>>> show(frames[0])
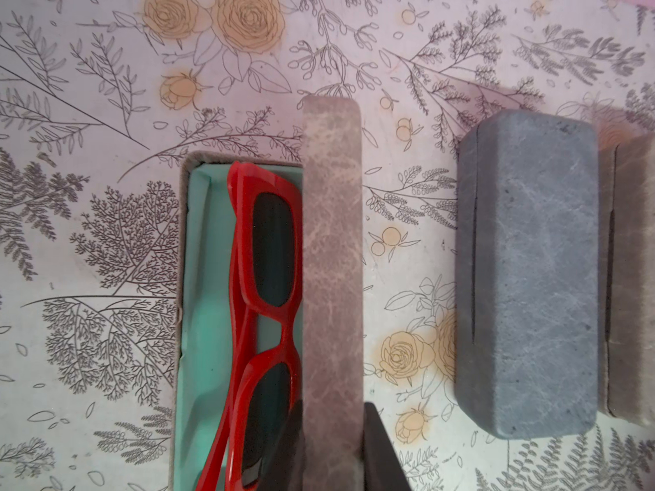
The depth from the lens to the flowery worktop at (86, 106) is 16 cm.
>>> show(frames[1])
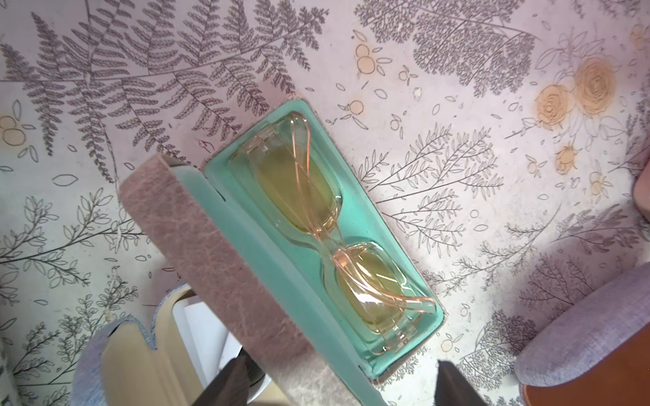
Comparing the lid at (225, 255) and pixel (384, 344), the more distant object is pixel (384, 344).
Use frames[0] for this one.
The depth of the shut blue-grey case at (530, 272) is 14 cm.
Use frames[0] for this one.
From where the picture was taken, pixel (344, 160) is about 8 cm away.
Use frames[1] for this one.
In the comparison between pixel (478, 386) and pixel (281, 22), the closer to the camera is pixel (281, 22).
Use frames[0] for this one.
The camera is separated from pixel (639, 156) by 16 cm.
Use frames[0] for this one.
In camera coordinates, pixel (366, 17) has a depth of 18 cm.
